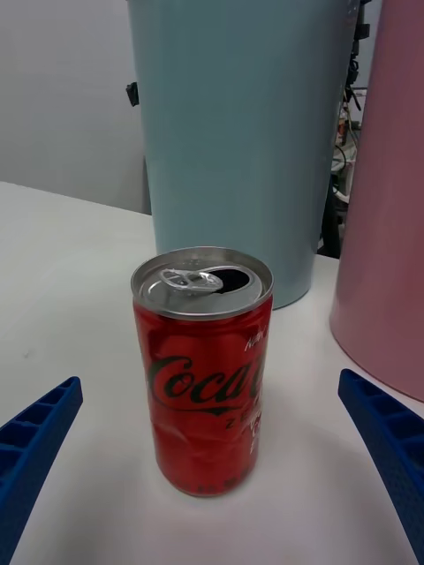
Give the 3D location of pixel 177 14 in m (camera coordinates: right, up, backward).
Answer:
(-0.017, 0.150, -0.190)

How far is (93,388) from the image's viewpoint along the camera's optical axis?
0.217 meters

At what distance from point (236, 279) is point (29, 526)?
13.9 centimetres

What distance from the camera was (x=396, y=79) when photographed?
0.163m

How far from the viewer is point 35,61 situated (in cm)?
121.7

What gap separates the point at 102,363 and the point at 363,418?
172 mm

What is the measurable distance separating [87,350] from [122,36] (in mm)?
1693

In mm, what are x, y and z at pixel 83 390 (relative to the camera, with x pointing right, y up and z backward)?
(-78, -66, -216)

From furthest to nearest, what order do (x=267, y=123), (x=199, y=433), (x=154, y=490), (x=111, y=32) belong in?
1. (x=111, y=32)
2. (x=267, y=123)
3. (x=154, y=490)
4. (x=199, y=433)

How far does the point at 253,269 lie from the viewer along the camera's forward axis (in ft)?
0.439

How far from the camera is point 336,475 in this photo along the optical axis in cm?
16.6

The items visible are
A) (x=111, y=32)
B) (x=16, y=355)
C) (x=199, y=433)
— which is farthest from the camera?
(x=111, y=32)

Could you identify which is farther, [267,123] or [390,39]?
[267,123]

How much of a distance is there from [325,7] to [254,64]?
0.157ft

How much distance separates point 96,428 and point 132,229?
0.308 metres

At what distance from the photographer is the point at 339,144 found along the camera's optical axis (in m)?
1.795

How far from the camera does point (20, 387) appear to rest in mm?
219

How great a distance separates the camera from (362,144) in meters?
0.201

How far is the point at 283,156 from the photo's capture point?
22.3 centimetres

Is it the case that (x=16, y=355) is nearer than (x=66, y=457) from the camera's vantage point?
No

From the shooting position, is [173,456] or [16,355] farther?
[16,355]

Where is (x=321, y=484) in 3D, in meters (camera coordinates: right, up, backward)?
(0.053, -0.094, -0.162)

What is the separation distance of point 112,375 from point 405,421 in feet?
0.564
